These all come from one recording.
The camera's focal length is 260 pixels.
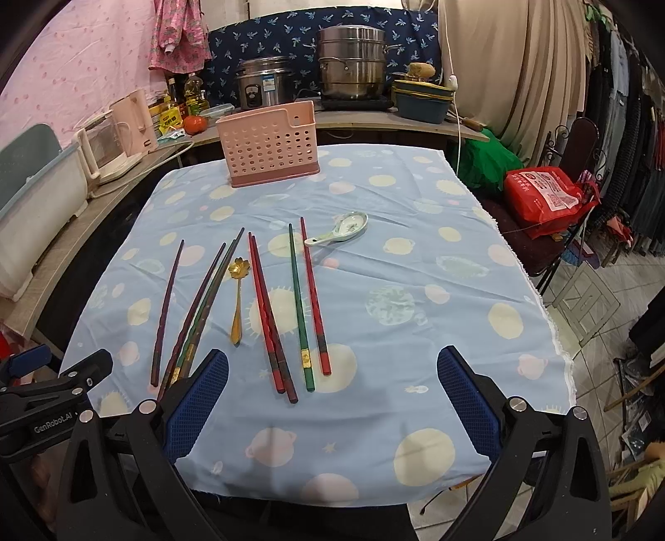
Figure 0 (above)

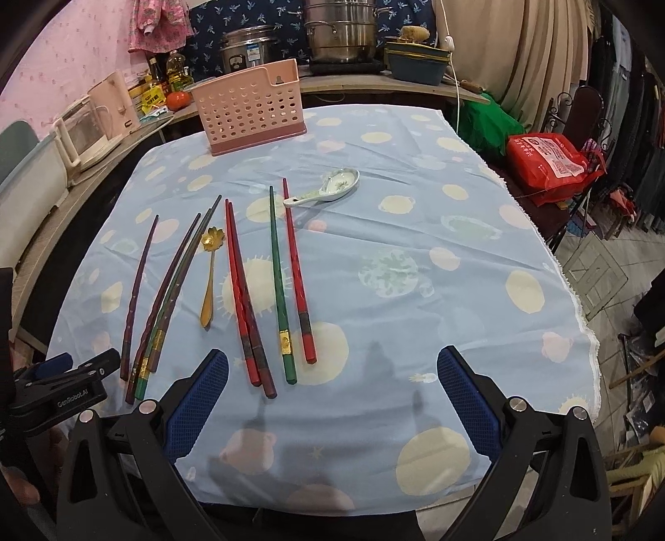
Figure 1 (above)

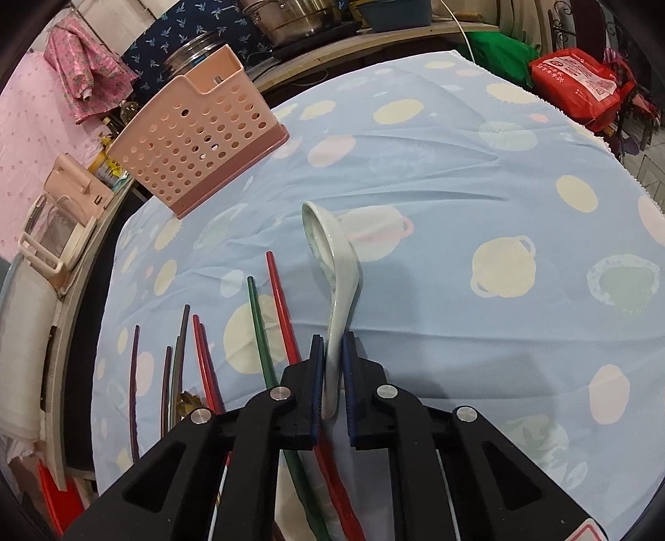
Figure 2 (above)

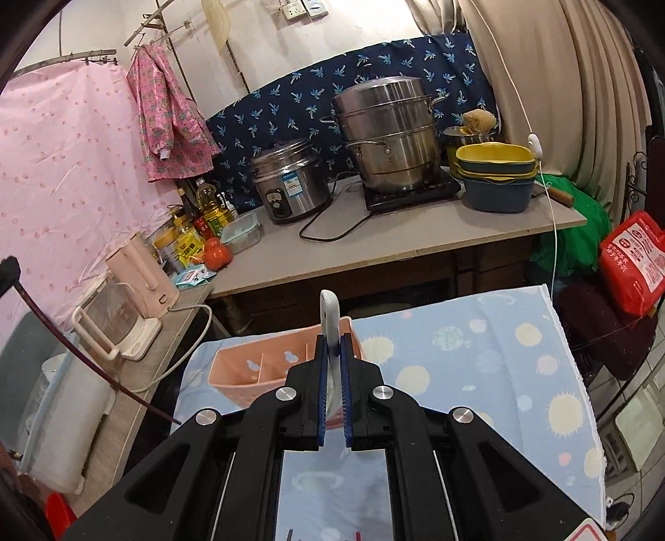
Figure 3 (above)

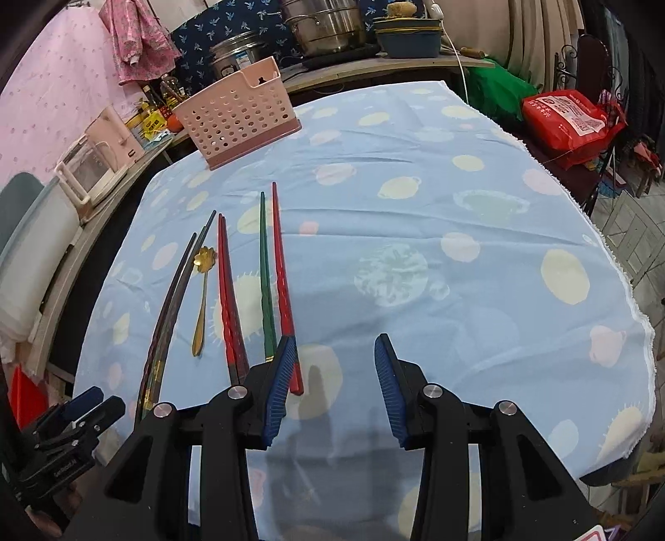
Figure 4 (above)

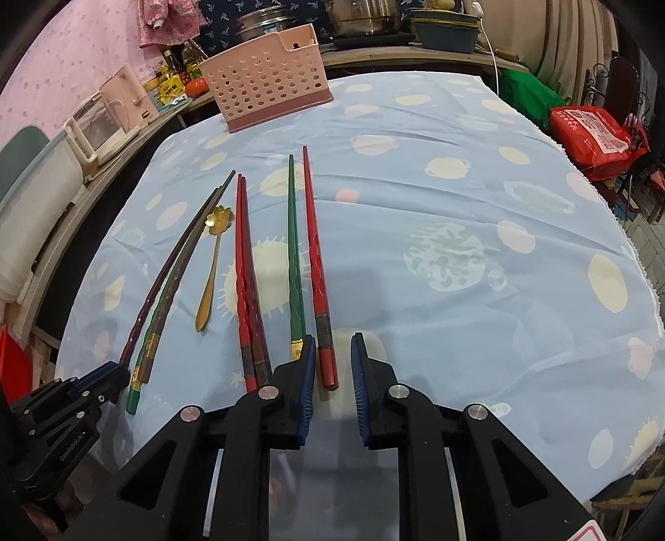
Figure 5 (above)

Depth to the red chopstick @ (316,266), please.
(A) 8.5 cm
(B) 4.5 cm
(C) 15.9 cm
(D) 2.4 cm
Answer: C
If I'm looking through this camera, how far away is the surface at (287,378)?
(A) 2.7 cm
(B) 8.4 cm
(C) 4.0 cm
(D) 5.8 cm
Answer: B
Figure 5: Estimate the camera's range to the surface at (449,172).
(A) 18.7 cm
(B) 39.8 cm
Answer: A
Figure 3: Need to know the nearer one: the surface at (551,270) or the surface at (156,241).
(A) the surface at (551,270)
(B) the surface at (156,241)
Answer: A
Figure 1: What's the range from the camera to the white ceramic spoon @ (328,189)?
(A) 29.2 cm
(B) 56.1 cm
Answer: A
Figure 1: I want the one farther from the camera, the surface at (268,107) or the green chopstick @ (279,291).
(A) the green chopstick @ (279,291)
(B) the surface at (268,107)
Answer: B
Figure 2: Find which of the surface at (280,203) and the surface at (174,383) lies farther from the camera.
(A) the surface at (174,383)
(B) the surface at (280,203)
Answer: B
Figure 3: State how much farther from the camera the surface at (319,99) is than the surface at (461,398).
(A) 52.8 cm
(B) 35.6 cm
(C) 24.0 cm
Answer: A
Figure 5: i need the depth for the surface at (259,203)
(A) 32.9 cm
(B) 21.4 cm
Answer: B
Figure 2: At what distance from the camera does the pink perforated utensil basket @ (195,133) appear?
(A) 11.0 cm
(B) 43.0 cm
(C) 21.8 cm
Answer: C
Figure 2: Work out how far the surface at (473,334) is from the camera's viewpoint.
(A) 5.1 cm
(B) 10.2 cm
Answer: B
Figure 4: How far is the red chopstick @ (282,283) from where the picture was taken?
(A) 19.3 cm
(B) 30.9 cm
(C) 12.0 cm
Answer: A
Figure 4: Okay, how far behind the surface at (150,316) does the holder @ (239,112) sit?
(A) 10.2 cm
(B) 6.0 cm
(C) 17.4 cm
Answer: A
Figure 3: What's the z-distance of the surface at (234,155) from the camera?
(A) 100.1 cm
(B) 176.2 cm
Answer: A
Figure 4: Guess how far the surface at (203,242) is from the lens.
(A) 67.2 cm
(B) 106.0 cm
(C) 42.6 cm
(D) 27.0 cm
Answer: D
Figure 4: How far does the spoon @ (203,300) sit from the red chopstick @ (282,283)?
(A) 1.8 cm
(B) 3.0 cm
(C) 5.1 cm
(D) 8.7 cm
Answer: D
